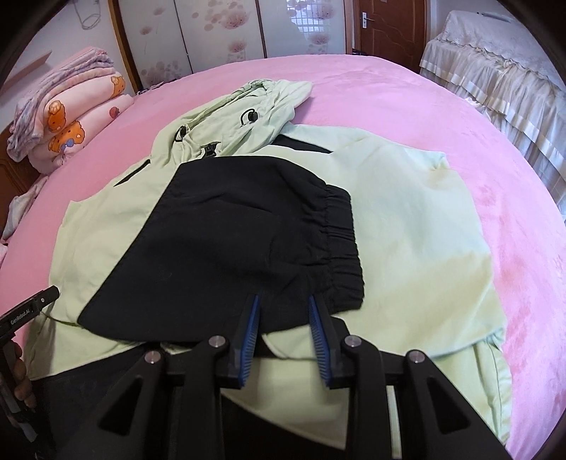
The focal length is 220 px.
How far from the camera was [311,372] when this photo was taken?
110 mm

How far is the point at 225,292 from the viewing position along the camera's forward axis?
0.14 metres

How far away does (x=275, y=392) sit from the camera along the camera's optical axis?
0.344 feet

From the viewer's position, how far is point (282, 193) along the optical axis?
18.4 centimetres

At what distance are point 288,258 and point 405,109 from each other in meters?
0.39

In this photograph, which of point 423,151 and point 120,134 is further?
point 120,134

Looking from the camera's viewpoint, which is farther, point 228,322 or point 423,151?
point 423,151

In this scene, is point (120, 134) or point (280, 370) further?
point (120, 134)

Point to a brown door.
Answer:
(385, 25)

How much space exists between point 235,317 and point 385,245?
0.387ft

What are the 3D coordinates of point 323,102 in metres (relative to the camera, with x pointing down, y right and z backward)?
(-0.261, 0.074, -0.331)

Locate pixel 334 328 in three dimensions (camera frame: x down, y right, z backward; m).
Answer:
(0.036, 0.022, -0.085)

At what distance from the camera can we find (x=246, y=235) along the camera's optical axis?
0.513 ft

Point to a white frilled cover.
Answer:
(495,63)

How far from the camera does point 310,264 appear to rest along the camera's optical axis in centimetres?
14.7

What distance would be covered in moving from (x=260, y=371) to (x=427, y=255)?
142 mm

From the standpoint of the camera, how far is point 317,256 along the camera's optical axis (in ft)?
0.49

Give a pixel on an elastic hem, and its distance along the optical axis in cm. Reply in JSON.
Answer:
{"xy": [343, 241], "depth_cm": 15.7}

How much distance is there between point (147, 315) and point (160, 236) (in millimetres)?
67

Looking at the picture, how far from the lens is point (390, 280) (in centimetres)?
13.4
